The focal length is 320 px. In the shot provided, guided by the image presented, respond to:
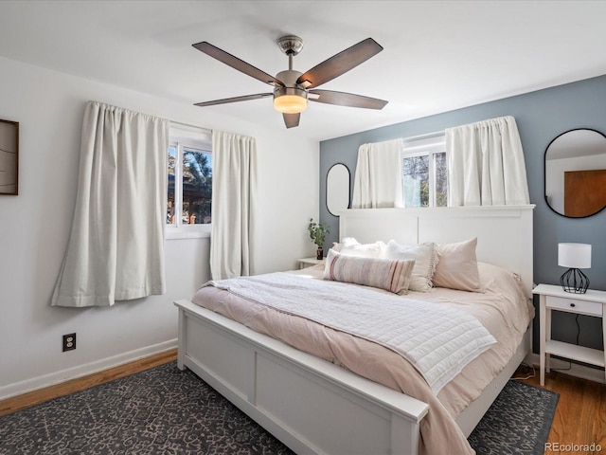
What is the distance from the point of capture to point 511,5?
1722 millimetres

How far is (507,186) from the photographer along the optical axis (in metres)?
2.90

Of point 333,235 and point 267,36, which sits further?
point 333,235

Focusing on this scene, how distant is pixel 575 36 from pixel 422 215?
1837 mm

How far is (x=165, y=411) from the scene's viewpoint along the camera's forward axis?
2.09 meters

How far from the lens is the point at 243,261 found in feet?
12.0

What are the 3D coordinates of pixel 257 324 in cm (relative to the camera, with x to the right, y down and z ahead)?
(-29, 62, 200)

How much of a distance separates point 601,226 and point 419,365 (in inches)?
90.9

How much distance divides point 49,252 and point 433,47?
10.6ft

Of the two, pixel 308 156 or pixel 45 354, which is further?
pixel 308 156

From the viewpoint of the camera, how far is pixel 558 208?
8.89ft

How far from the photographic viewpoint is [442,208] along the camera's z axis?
10.7ft

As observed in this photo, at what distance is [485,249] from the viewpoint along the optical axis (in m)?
3.01

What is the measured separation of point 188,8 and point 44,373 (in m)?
2.83

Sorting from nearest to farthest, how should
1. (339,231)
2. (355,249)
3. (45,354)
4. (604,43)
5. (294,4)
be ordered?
(294,4) → (604,43) → (45,354) → (355,249) → (339,231)

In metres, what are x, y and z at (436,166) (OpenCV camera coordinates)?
(1.50, -0.68, 3.54)

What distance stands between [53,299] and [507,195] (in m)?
3.96

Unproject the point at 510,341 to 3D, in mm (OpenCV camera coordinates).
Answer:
(1379, 757, 2096)

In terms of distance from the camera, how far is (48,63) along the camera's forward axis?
2387 mm

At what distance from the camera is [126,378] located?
2.55m

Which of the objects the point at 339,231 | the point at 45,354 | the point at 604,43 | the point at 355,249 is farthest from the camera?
the point at 339,231

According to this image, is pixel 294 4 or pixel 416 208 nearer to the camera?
pixel 294 4

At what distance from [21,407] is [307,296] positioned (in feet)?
6.96
